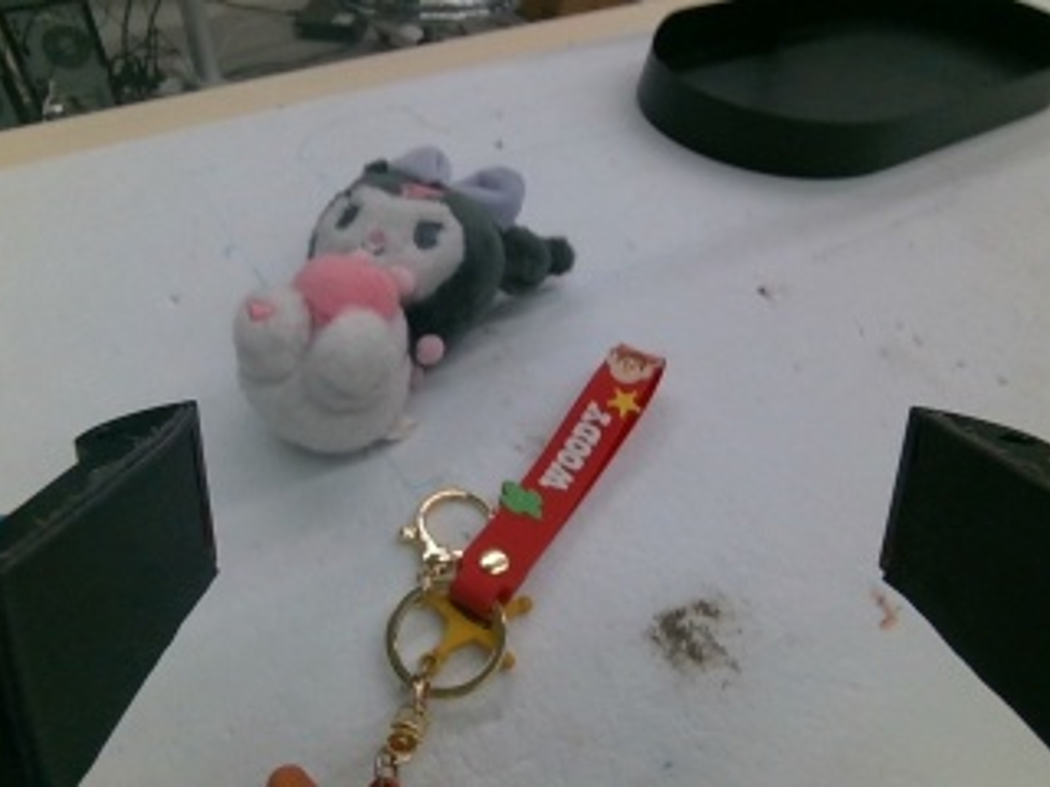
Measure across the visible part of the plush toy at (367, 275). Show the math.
Physical size ≈ 5.9 cm
Opposite edges: (315, 223), (445, 353)
Apparent size = sqrt((445 - 315)^2 + (353 - 223)^2) = 184 px
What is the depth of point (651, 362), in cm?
23.3
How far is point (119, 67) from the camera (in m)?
1.723
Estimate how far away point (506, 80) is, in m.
0.417
